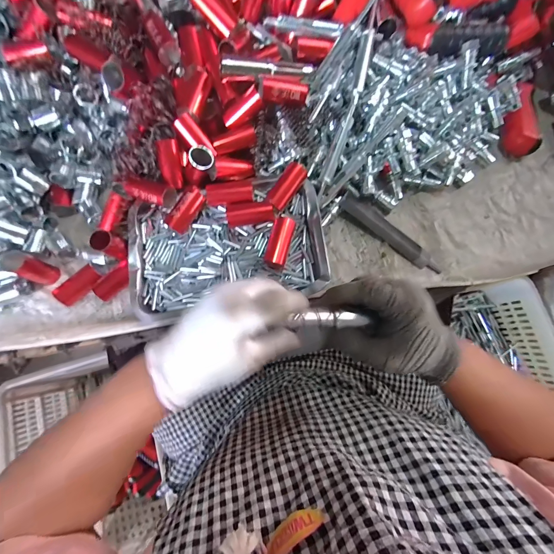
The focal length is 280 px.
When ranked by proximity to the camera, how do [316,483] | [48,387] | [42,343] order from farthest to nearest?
1. [48,387]
2. [42,343]
3. [316,483]

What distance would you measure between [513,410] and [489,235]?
0.235 meters

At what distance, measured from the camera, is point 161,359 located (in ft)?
0.736

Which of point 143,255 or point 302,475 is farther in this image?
point 143,255

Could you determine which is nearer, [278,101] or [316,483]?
[316,483]

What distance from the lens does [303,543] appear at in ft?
0.563

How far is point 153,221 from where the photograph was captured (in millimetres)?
396

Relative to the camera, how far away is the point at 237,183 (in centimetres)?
39.6

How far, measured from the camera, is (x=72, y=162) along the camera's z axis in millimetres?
409

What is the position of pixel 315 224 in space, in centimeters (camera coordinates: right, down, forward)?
(5.1, -7.0, 37.7)

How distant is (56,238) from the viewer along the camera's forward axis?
403 millimetres

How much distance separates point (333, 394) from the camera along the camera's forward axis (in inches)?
12.70

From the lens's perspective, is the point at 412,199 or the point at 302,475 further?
the point at 412,199

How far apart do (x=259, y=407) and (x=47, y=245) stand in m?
0.364

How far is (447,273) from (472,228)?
0.073m

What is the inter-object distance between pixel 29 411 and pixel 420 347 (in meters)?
0.959

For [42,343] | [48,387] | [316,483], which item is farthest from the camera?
[48,387]

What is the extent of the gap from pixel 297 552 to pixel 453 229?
0.398 metres

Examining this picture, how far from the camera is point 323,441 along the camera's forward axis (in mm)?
249

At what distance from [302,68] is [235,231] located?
0.775 feet

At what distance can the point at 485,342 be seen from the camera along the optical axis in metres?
0.770

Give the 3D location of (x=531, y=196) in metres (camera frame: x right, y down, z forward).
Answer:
(0.368, -0.117, 0.411)

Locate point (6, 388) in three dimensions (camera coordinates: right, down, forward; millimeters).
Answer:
(-631, 261, 663)
